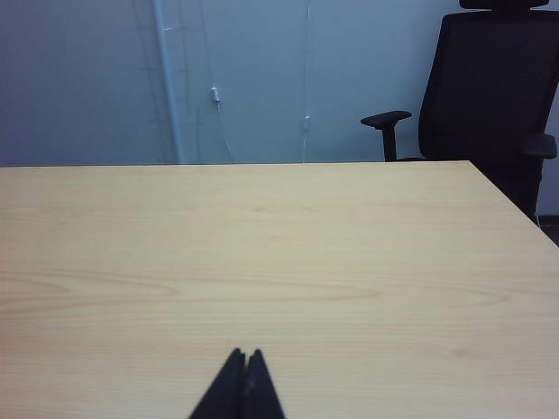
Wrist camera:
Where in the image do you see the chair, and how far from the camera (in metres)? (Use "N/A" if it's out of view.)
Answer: [494, 93], 1.4m
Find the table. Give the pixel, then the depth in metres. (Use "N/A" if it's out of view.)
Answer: [265, 264], 0.4m
